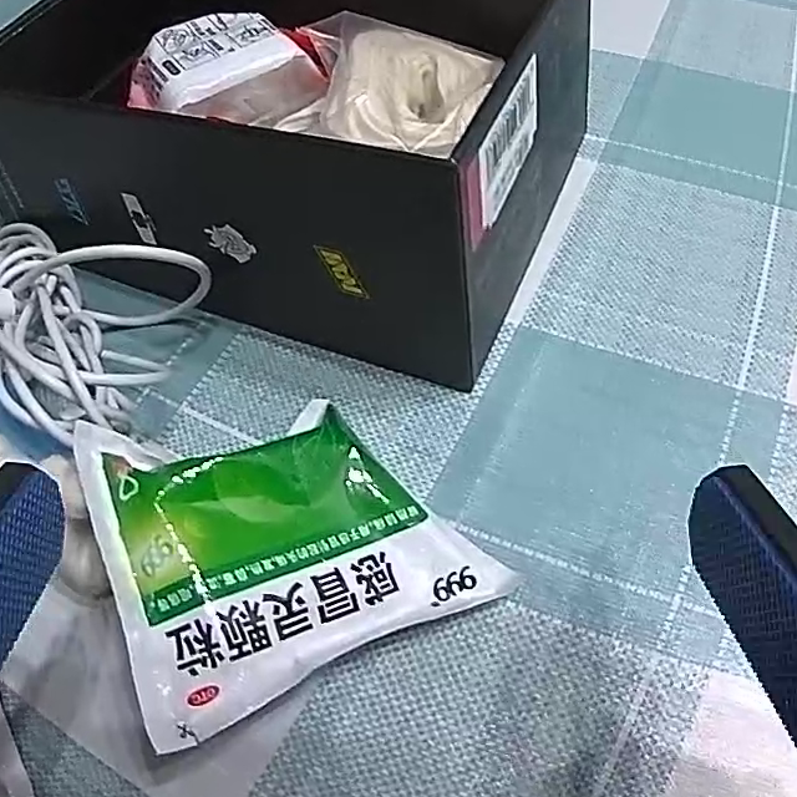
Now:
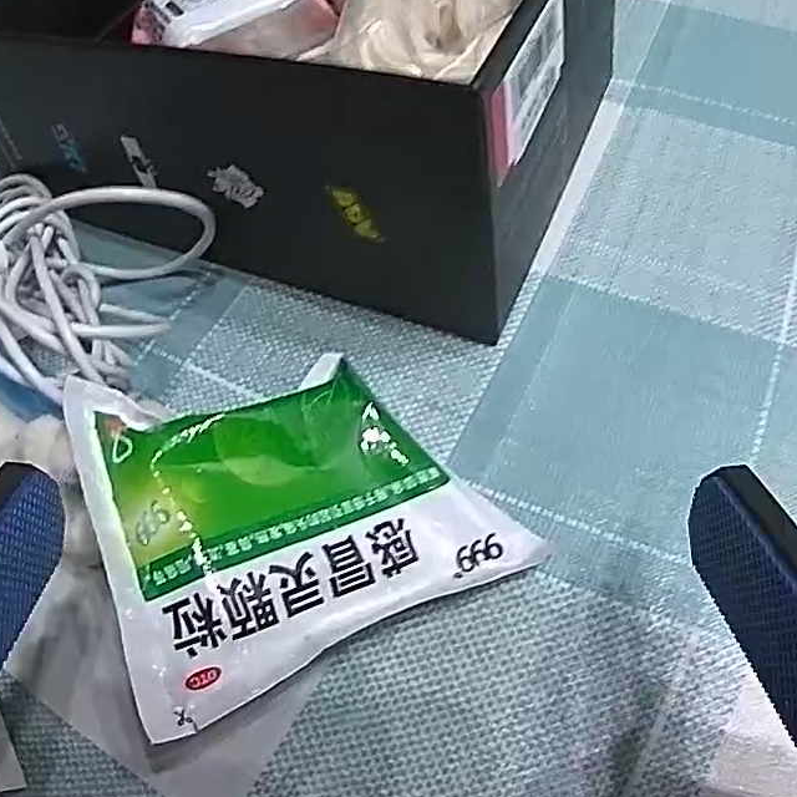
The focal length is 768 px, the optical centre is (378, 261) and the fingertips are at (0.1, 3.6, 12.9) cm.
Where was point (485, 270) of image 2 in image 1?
[460, 326]
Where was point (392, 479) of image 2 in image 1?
[374, 516]
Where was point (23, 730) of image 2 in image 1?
[27, 741]
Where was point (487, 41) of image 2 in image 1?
[466, 113]
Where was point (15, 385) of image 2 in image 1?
[26, 427]
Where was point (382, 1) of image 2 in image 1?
[368, 69]
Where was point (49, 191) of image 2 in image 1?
[52, 242]
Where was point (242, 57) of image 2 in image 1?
[235, 126]
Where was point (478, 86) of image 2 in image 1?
[455, 160]
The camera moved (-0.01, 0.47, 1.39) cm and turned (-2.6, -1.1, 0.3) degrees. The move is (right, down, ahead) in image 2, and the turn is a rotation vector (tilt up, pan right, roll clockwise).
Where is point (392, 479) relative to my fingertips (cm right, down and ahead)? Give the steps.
Match in image 1: (374, 516)
Lens distortion: small
With the camera's turn undone = (374, 516) rotated by (2.6, 1.1, -0.3) degrees = (390, 478)
Disparity in x = 390 − 392 = -2 px, too small to triangulate
Depth ≈ 14.4 cm
Right of the camera = (x − centre x) × depth ÷ focal length = (392 − 378) × 14.4 ÷ 768 = 0.3 cm
Down from the camera = (y − centre y) × depth ÷ focal length = (479 − 261) × 14.4 ÷ 768 = 4.1 cm
From the fingertips = (right, down, depth) − fingertips = (0.3, 4.1, 14.4) − (0.1, 3.6, 12.9) = (0.2, 0.5, 1.5) cm
Would the fingertips close on that exact spot? maybe
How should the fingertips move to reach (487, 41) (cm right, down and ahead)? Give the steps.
Match in image 1: (466, 113)
Lens distortion: too large to triangulate
Depth ≈ 17.2 cm
Right of the camera ≈ 2.5 cm
Down from the camera ≈ -5.1 cm
From the fingertips = (right, down, depth) − fingertips = (2.5, -5.1, 17.2) − (0.1, 3.6, 12.9) = (2.4, -8.7, 4.3) cm
Would the fingertips close on that exact spot? no
